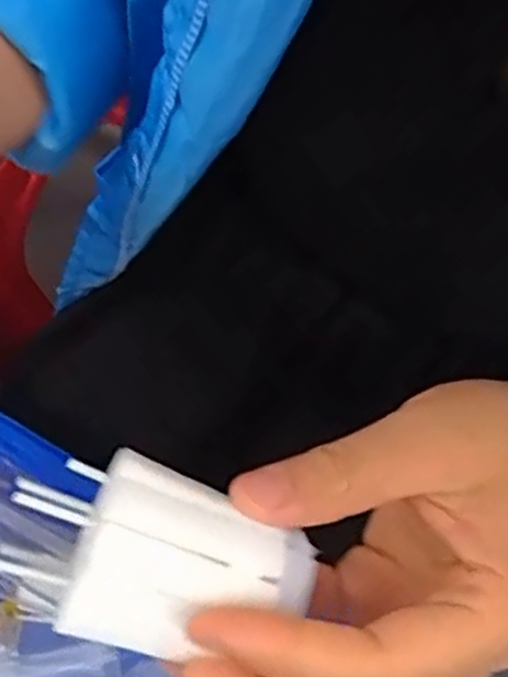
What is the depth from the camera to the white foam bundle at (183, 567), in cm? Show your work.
Opposite edges: (87, 526), (303, 614)
Physical size across the line of sight ~ 5.6 cm
Size in the image = sqrt((303 - 87)**2 + (614 - 526)**2) = 233 px
Focal length ~ 800 px
Depth = focal length * physical size / size in the image = 800 * 5.6 / 233 = 19.2 cm
